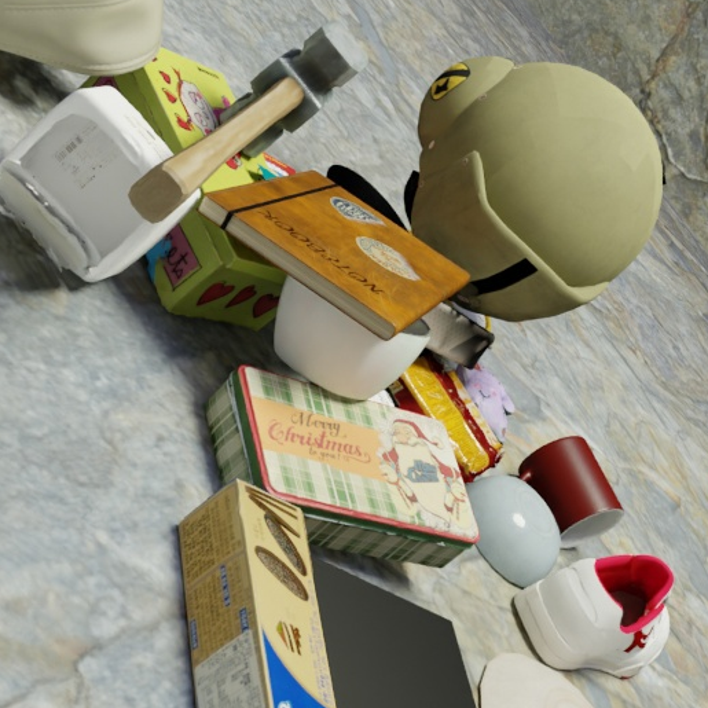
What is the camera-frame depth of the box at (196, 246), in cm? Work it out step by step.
Edge pixels: (160, 50), (255, 330)
True size parallel to the image plane ≈ 23.2 cm
Size in the image = sqrt((255 - 160)^2 + (330 - 50)^2) = 296 px
Focal length ≈ 1260 px
Distance = focal length * true size / size in the image = 1260 * 23.2 / 296 = 98.8 cm
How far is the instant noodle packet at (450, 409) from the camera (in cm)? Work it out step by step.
Edge pixels: (408, 367), (496, 464)
True size parallel to the image plane ≈ 11.8 cm
Size in the image = sqrt((496 - 408)^2 + (464 - 367)^2) = 131 px
Distance = focal length * true size / size in the image = 1260 * 11.8 / 131 = 113.5 cm
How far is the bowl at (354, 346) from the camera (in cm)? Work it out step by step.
Edge pixels: (276, 311), (417, 358)
True size parallel to the image plane ≈ 10.9 cm
Size in the image = sqrt((417 - 276)^2 + (358 - 311)^2) = 149 px
Distance = focal length * true size / size in the image = 1260 * 10.9 / 149 = 92.2 cm
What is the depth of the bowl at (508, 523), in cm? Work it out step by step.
Edge pixels: (513, 475), (513, 585)
True size parallel to the image plane ≈ 9.6 cm
Size in the image = 585 - 475 = 110 px
Distance = focal length * true size / size in the image = 1260 * 9.6 / 110 = 110.0 cm
